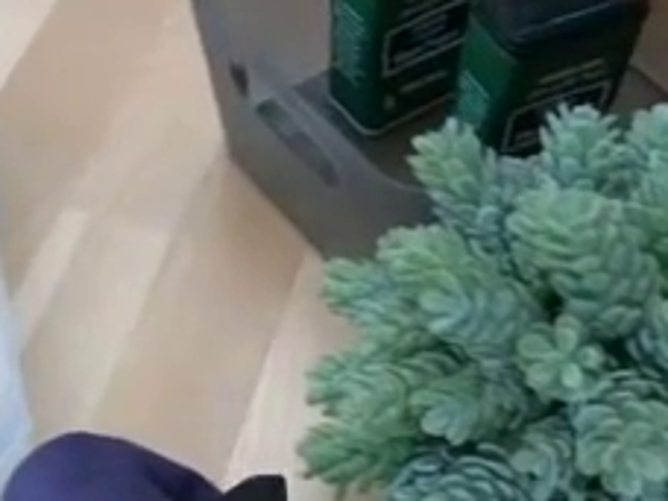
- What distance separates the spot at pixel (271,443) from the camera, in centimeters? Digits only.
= 31.3
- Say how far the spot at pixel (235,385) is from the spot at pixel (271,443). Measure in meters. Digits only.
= 0.025
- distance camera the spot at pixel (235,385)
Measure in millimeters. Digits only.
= 326
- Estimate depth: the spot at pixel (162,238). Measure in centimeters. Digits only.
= 36.4
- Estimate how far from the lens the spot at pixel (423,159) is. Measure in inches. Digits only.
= 9.2
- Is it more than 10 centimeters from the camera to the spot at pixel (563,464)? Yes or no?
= yes
